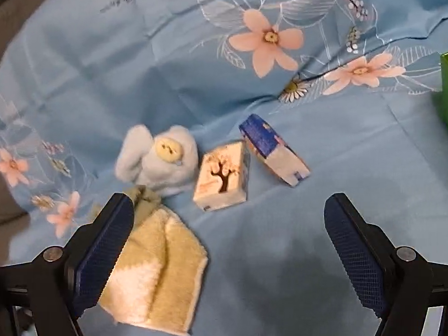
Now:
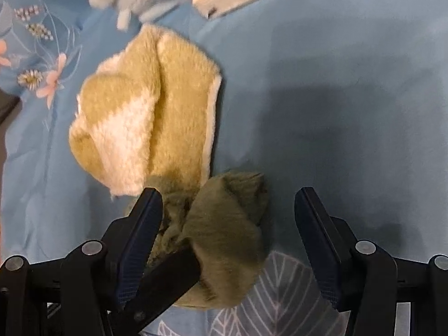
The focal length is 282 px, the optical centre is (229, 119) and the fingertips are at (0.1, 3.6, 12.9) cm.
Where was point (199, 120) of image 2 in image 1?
[189, 285]
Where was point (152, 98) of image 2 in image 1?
[159, 265]
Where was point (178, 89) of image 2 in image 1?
[177, 261]
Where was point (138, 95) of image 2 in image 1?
[150, 261]
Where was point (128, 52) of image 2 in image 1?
[144, 227]
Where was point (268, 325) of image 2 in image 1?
out of view
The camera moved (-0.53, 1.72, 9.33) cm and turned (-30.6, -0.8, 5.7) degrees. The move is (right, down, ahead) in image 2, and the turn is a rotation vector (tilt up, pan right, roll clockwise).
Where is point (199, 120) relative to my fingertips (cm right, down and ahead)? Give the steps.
In image 1: (189, 285)
Lens distortion: too large to triangulate
Depth by eye: about 17.2 cm
Right of the camera = (x - centre x) * depth / focal length = (199 - 229) * 17.2 / 282 = -1.8 cm
Down from the camera = (y - centre y) * depth / focal length = (120 - 119) * 17.2 / 282 = 0.1 cm
Offset = (right, down, depth) - fingertips = (-1.8, 0.1, 17.2) - (0.1, 3.6, 12.9) = (-1.9, -3.5, 4.3) cm
If I closed now, would that point be between the fingertips? no
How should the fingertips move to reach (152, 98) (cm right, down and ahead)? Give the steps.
In image 1: (159, 265)
Lens distortion: too large to triangulate
Depth by eye: about 17.9 cm
Right of the camera = (x - centre x) * depth / focal length = (152 - 229) * 17.9 / 282 = -4.9 cm
Down from the camera = (y - centre y) * depth / focal length = (98 - 119) * 17.9 / 282 = -1.3 cm
Offset = (right, down, depth) - fingertips = (-4.9, -1.3, 17.9) - (0.1, 3.6, 12.9) = (-5.0, -4.9, 5.0) cm
If I closed now, would that point be between the fingertips? no
